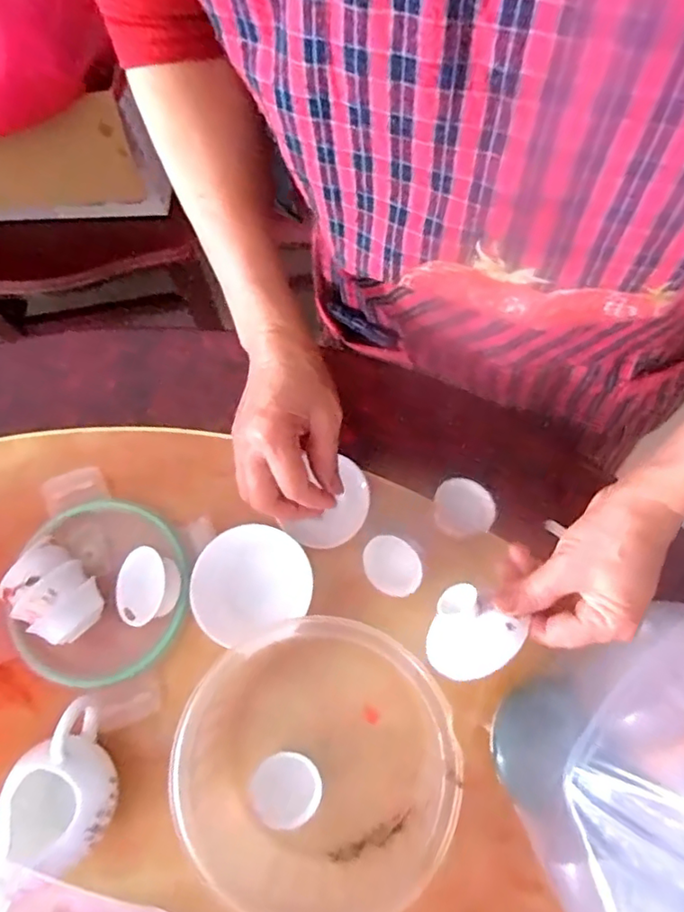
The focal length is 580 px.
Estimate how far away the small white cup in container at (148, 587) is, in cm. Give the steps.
Endpoints: (143, 545), (143, 626)
Physical size ≈ 6.1 cm
Size in pixels = 626 - 545 = 81 px
Distance from the camera = focal length · physical size / size in pixels = 580 · 6.1 / 81 = 43.7 cm
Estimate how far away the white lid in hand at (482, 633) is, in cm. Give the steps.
Endpoints: (438, 600), (516, 655)
Physical size ≈ 6.0 cm
Size in pixels = √((516 - 438)² + (655 - 600)²) = 95 px
Distance from the camera = focal length · physical size / size in pixels = 580 · 6.0 / 95 = 36.6 cm
